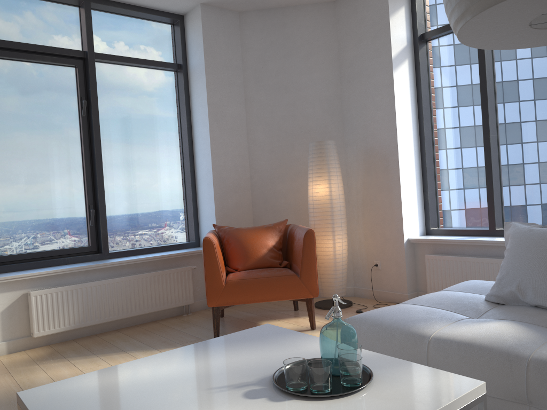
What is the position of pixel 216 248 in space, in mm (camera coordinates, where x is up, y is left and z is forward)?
(-331, 437, 3604)

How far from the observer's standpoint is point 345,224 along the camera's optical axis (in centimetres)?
441

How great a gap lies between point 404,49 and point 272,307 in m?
2.73

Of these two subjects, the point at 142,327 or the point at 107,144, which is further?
the point at 107,144

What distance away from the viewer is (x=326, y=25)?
4.80 metres

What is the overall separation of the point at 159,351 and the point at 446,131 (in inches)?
124

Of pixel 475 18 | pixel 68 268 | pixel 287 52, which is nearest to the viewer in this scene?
pixel 475 18

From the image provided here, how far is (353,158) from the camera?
15.5 feet

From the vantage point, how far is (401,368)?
160 centimetres

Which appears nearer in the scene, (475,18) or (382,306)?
(475,18)

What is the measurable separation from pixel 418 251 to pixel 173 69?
3.04 meters

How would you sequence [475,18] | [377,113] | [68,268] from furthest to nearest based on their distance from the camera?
1. [377,113]
2. [68,268]
3. [475,18]

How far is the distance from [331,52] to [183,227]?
2353 mm

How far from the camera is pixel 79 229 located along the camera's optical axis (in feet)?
14.1

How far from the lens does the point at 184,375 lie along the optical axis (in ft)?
5.49

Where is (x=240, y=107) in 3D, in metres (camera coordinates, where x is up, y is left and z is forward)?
(1.00, 0.34, 4.88)

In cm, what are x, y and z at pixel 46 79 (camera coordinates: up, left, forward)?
(110, 200, 416)

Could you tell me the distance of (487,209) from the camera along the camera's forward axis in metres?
4.16

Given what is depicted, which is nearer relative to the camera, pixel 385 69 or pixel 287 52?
pixel 385 69

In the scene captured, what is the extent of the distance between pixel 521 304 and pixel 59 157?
376cm

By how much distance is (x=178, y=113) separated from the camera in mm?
4954

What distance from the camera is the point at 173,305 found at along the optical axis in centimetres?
439

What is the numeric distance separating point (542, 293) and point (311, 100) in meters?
3.13
